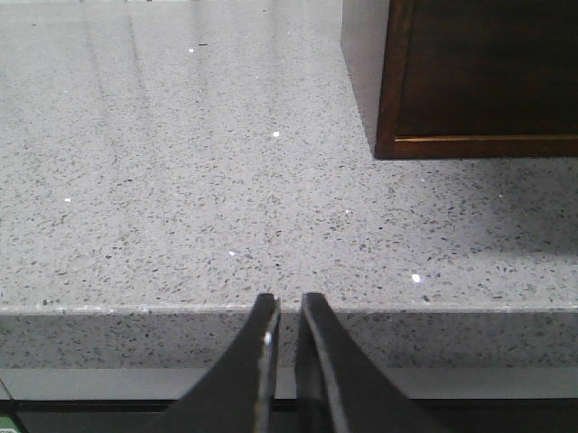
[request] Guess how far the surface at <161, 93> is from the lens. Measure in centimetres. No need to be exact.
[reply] around 39 centimetres
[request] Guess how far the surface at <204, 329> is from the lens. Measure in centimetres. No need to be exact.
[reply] around 19 centimetres
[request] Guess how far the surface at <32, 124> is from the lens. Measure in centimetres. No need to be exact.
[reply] around 35 centimetres
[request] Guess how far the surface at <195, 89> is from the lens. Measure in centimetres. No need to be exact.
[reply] around 40 centimetres
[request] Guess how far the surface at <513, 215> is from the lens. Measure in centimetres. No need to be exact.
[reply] around 23 centimetres
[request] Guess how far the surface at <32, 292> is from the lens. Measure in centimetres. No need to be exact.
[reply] around 20 centimetres
